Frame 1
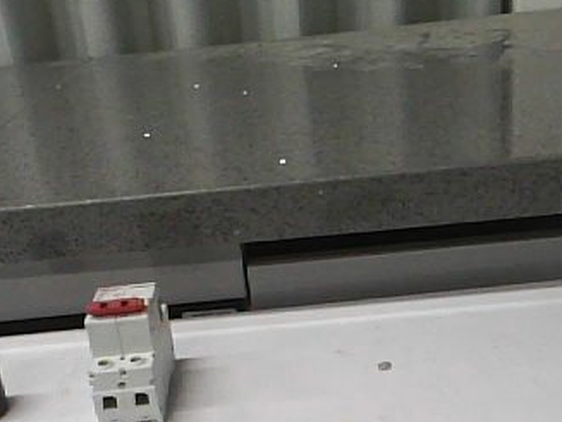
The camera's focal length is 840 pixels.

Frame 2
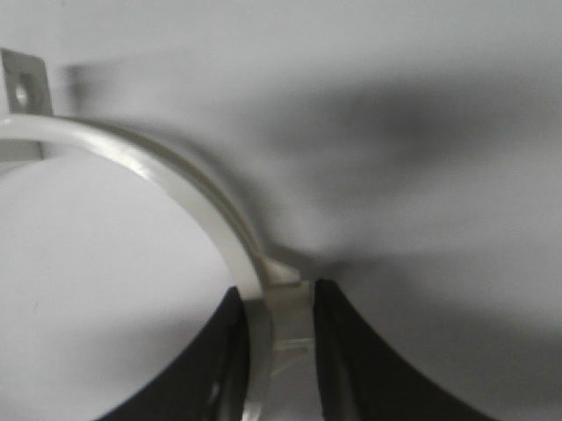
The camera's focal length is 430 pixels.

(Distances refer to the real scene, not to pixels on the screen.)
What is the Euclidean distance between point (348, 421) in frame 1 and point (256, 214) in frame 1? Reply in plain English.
Around 15.7 cm.
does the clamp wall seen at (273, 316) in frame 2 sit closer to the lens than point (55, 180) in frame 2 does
Yes
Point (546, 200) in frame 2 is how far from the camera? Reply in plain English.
12.1 cm from the camera.
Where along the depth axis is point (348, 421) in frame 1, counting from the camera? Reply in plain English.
46.0 cm.
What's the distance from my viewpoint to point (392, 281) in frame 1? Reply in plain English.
Roughly 59.3 cm from the viewpoint.
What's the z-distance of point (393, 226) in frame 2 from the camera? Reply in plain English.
It's roughly 12.4 cm from the lens.
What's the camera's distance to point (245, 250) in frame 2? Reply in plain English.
The camera is 10.3 cm from point (245, 250) in frame 2.
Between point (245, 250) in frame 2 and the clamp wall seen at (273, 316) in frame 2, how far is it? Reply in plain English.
About 1.9 cm.
